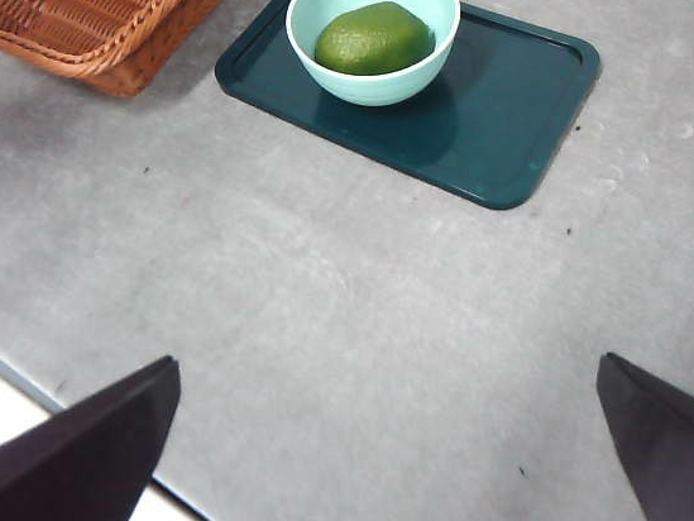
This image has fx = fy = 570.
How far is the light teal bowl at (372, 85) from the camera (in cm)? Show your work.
Actual size ~ 11.6 cm
Edge pixels: (288, 7), (450, 47)
Size in the image = sqrt((450 - 288)**2 + (47 - 7)**2) = 167 px
Distance from the camera = focal length * actual size / size in the image = 570 * 11.6 / 167 = 39.6 cm
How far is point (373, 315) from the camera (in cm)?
35.5
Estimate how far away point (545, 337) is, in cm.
34.0
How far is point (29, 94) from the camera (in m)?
0.465
